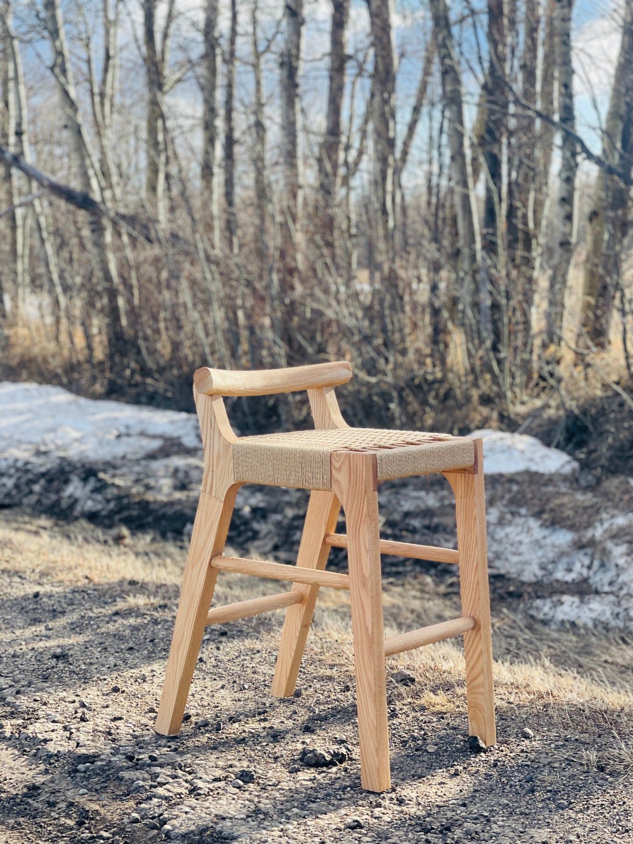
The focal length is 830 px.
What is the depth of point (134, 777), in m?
2.076
